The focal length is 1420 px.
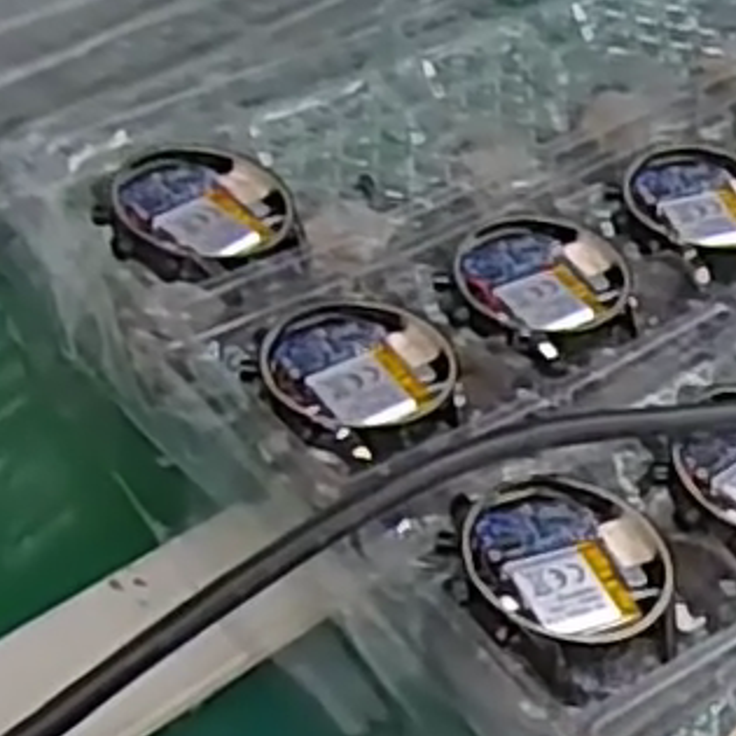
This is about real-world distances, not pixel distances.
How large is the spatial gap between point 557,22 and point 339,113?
88 millimetres

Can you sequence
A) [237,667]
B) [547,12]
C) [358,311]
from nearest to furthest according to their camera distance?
[237,667] < [358,311] < [547,12]

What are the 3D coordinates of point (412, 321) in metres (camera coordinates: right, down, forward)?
(0.011, -0.011, 0.343)

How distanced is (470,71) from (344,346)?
0.438 ft

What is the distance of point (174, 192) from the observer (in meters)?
0.365

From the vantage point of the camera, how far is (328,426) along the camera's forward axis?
1.032 ft

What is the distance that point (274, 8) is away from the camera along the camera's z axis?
1.529ft

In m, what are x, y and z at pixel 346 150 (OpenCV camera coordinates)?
(-0.005, -0.060, 0.398)

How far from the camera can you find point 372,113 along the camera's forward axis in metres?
0.410

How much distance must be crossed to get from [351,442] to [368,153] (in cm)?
11.3

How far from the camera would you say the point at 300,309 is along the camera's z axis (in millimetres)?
346

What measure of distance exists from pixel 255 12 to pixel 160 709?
244 millimetres

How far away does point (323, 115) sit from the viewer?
0.406 meters

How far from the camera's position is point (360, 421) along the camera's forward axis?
31.6 centimetres

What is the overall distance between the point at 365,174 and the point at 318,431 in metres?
0.105

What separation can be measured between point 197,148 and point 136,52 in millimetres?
69

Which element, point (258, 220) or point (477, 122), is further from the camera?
point (477, 122)

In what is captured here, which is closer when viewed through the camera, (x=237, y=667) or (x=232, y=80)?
(x=237, y=667)

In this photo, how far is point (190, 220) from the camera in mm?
358

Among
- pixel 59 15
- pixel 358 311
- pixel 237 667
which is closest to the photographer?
pixel 237 667

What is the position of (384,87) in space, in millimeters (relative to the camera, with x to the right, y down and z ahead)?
(5, -81, 417)

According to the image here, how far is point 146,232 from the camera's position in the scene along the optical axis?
13.85 inches
